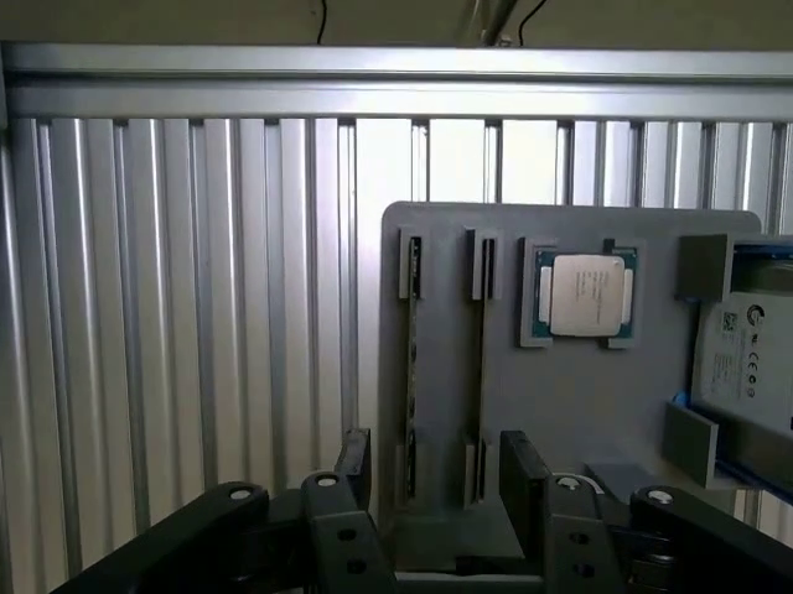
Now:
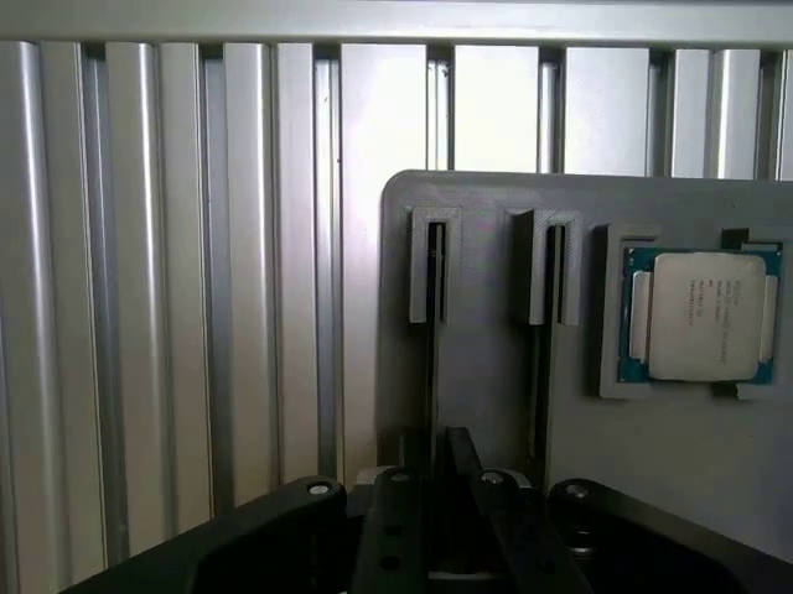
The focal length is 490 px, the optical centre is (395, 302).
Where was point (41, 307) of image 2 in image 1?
[161, 290]
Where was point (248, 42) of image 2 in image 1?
[295, 118]
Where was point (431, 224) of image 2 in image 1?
[412, 238]
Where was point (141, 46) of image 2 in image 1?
[227, 121]
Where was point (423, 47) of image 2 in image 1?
[409, 120]
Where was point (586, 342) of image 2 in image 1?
[514, 312]
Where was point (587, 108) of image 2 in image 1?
[516, 159]
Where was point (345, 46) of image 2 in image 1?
[358, 120]
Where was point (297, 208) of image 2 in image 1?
[327, 226]
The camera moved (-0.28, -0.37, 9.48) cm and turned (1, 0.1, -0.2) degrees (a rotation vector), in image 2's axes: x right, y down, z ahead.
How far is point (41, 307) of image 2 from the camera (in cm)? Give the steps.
In image 1: (161, 290)
Lens distortion: small
Corrected for the turn = (161, 290) rotated by (-1, -0.1, 0.2) degrees = (160, 298)
Shift in x = 160 − 41 = 119 px
Pixels from centre = 160 − 395 = -235 px
Depth = (focal length × move right − pixels from centre × move ahead) / shift = (490 × (-0.28) − (-235) × 9.48) / 119 = (-137.2 − (-2227.8)) / 119 = 2090.6 / 119 = 17.6 cm
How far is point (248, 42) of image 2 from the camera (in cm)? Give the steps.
In image 1: (295, 118)
Lens distortion: small
Corrected for the turn = (295, 118) rotated by (-1, -0.1, 0.2) degrees = (295, 127)
Shift in y = 127 − 42 = 85 px
Pixels from centre = 127 − 302 = -175 px
Depth = (focal length × move down − pixels from centre × move ahead) / shift = (490 × (-0.37) − (-175) × 9.48) / 85 = (-181.3 − (-1659)) / 85 = 1477.7 / 85 = 17.4 cm
